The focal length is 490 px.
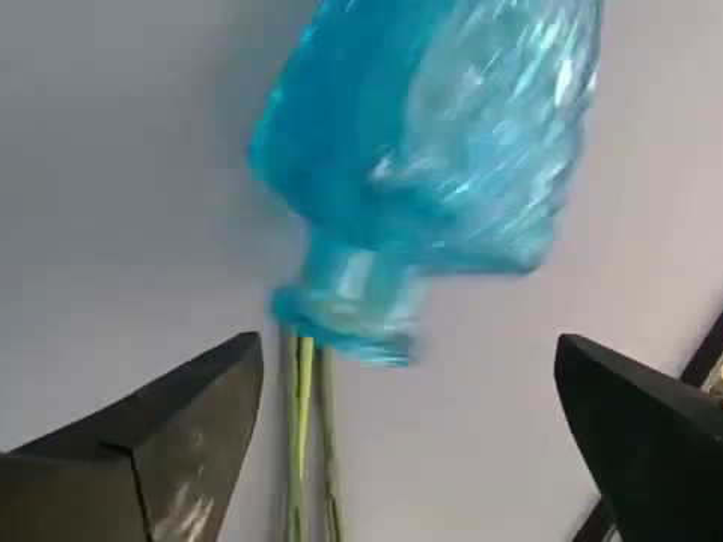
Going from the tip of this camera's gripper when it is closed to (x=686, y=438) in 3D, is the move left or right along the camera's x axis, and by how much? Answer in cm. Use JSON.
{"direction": "right", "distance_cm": 3.4}

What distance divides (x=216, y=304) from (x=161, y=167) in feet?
0.15

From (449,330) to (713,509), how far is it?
171 mm

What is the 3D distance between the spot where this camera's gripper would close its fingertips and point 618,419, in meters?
0.04

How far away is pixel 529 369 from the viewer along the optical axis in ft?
0.95

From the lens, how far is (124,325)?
0.14m

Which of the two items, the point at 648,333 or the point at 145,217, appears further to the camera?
the point at 648,333

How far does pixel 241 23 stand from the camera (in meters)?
0.14

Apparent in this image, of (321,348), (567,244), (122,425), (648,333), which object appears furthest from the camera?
(648,333)

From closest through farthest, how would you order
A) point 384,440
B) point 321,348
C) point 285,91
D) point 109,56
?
point 109,56 → point 285,91 → point 321,348 → point 384,440

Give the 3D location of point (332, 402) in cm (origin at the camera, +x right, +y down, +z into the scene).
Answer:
(-1.2, 5.5, 20.2)

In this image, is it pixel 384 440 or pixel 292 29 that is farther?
pixel 384 440

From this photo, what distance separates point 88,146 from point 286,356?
0.314ft

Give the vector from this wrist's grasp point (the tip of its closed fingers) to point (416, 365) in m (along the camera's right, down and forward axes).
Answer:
(0.014, 0.025, 0.118)

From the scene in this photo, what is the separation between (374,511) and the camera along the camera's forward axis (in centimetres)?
24.0

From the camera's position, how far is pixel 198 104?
0.14 meters

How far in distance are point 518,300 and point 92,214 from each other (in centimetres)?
20.7

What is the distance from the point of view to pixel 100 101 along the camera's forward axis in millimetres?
122

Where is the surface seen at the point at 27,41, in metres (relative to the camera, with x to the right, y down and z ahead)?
(-0.076, -0.052, 0.110)

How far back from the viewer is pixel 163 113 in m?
0.13

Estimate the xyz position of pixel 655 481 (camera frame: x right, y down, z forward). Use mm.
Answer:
(45, 32, 73)

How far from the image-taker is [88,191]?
127mm

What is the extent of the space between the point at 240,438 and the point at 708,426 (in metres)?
0.07

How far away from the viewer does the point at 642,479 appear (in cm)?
7.6

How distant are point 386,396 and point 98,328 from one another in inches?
4.96

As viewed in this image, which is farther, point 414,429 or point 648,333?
point 648,333

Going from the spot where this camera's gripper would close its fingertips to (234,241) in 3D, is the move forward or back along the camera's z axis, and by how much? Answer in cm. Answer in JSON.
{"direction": "forward", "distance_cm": 4.7}
